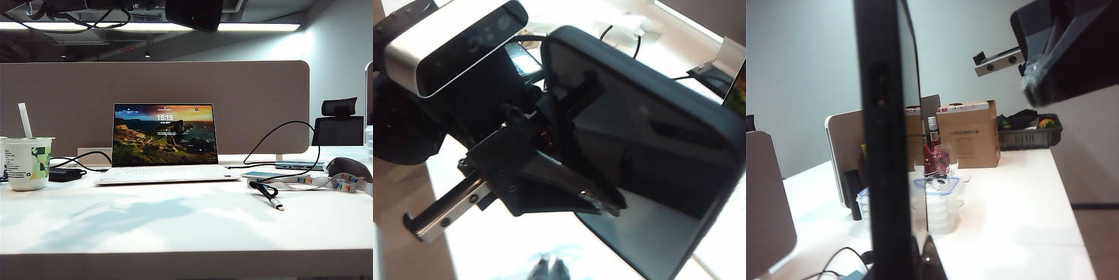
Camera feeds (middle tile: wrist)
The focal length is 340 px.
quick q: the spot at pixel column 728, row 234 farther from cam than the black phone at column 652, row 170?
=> Yes
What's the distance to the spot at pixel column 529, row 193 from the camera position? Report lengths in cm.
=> 21.2 cm
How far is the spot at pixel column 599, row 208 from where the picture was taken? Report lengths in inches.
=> 7.1 in
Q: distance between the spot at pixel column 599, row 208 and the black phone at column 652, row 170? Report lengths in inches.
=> 2.3 in
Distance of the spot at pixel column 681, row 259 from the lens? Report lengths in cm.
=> 15.8 cm
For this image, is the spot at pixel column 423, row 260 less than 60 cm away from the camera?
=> No
